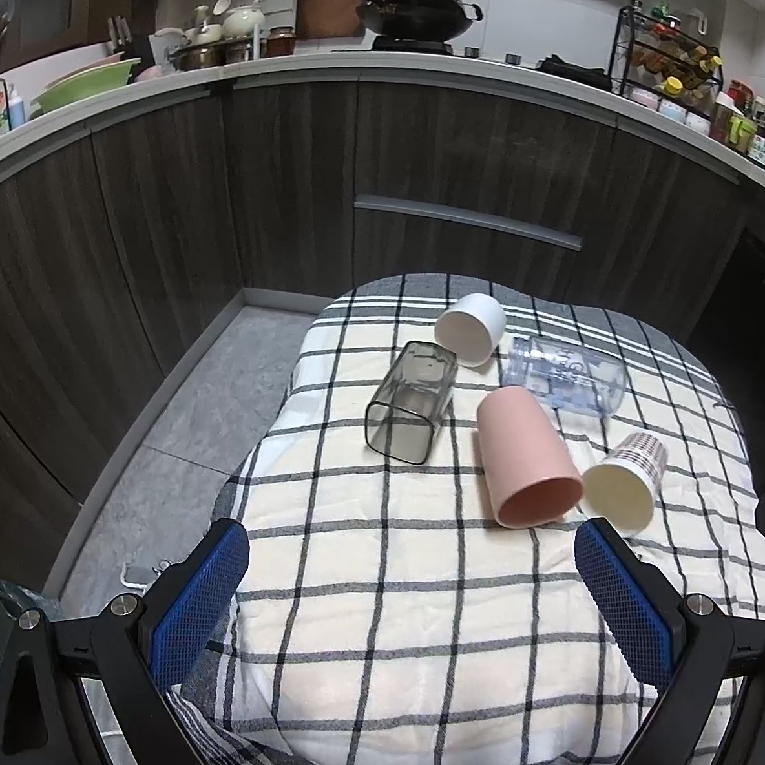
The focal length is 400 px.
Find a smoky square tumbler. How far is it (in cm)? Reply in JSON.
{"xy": [412, 406], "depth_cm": 30.7}
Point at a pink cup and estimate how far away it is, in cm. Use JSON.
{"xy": [523, 461], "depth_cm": 28.5}
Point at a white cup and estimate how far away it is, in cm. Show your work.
Position in the image: (471, 329)
Edge pixels: (449, 306), (497, 348)
Size in the image = √((497 − 449)² + (348 − 306)²) = 64 px
Actual size ≈ 6.6 cm
Distance = focal length × actual size ÷ size in the image = 400 × 6.6 ÷ 64 = 41.2 cm
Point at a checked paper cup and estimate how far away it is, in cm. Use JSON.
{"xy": [625, 480], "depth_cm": 28.2}
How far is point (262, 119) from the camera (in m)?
0.77
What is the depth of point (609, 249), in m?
0.88
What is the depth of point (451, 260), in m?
1.01
